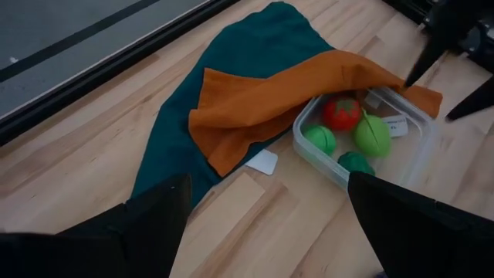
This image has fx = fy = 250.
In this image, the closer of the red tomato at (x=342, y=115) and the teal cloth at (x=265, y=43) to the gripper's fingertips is the red tomato.
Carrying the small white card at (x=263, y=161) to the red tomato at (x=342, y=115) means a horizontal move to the right in the frame.
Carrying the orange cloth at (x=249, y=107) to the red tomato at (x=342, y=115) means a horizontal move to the right in the frame.
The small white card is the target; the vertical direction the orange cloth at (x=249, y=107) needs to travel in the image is down.
